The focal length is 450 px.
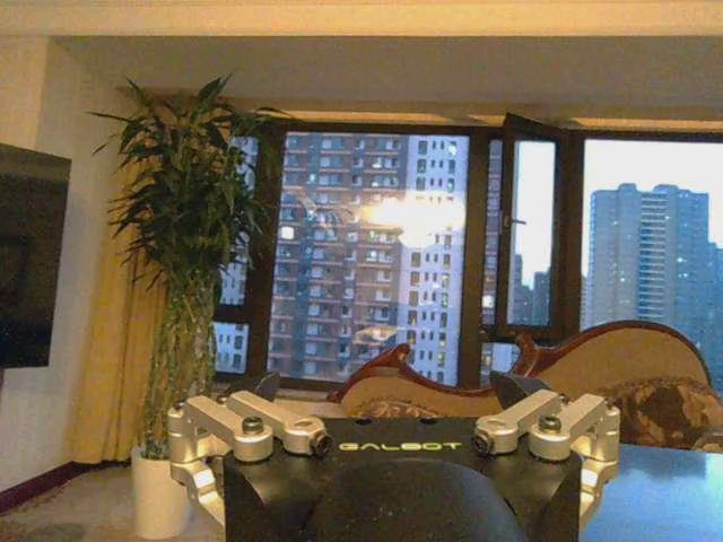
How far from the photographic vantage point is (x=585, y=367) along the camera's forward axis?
6.051 ft

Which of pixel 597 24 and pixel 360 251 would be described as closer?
pixel 597 24

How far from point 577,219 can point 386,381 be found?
153.3 centimetres

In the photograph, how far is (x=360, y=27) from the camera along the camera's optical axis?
1683 millimetres

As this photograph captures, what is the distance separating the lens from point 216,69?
201.0 centimetres

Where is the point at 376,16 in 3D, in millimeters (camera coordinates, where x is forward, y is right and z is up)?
(1682, 49, 981)

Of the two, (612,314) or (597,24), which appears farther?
(612,314)

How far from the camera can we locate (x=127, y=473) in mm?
2202

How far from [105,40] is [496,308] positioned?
2.18 meters

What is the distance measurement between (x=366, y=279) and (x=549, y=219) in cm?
110.9

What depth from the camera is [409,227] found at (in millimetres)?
2631

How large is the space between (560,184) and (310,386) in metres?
1.86

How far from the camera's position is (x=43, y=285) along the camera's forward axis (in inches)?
64.41

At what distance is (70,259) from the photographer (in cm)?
200.1

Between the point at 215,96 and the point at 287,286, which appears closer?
the point at 215,96

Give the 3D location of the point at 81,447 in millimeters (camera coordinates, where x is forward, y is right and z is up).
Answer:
(2112, -1338, -815)

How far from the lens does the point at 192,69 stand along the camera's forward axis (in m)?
2.00

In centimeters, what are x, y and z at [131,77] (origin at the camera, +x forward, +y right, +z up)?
(211.1, -110.0, 94.3)

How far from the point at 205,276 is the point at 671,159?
103.97 inches

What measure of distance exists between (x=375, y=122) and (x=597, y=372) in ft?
5.77

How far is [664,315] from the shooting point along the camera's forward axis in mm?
2534
